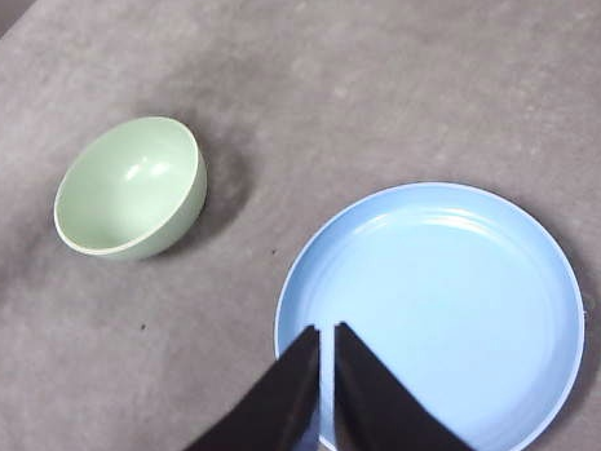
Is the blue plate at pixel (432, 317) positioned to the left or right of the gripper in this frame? I'm going with right.
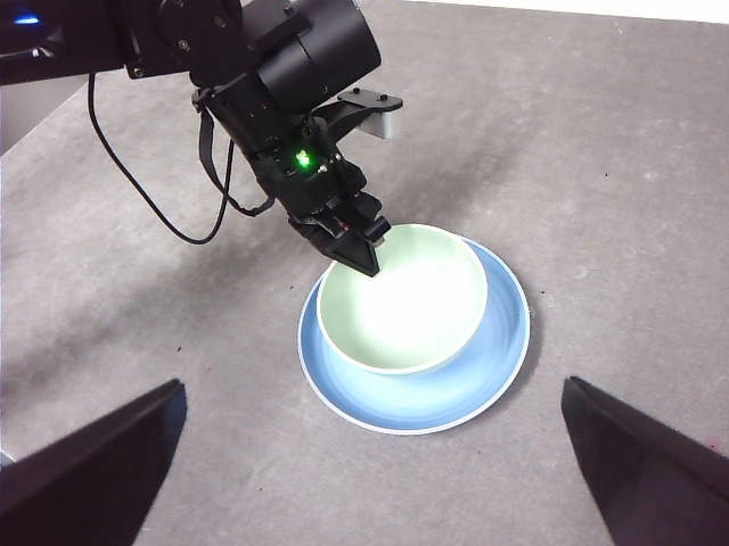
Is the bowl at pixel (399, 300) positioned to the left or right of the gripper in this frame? I'm going with right.
